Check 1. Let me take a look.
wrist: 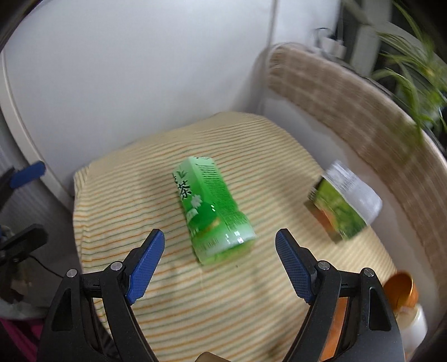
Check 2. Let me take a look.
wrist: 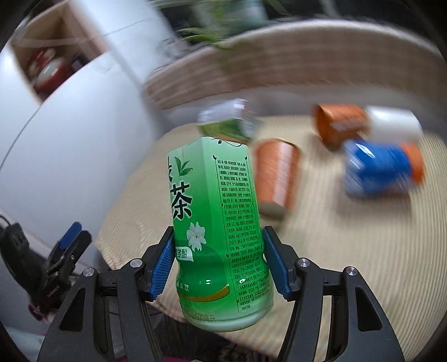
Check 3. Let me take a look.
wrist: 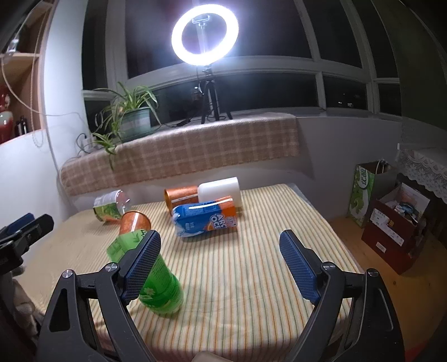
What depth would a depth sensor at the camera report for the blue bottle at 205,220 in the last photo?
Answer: Approximately 32.3 cm
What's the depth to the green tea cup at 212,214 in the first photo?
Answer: Approximately 16.2 cm
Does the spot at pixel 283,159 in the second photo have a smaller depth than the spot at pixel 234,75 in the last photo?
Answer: Yep
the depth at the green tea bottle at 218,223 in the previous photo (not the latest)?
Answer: Approximately 9.0 cm
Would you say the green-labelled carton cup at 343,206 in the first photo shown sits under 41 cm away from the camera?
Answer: Yep
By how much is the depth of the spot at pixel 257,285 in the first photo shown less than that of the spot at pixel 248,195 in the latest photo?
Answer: 29.5 cm
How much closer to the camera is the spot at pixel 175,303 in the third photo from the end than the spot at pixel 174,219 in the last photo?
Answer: 16.1 cm
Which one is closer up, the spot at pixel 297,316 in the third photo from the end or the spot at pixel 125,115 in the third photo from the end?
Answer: The spot at pixel 297,316 in the third photo from the end
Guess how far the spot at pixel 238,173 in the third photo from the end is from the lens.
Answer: Approximately 27.9 cm
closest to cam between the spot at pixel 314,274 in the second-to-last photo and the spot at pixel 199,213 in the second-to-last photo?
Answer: The spot at pixel 314,274 in the second-to-last photo
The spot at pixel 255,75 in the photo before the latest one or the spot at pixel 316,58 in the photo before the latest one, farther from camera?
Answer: The spot at pixel 255,75 in the photo before the latest one
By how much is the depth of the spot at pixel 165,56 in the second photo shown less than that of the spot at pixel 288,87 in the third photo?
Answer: 57.8 cm
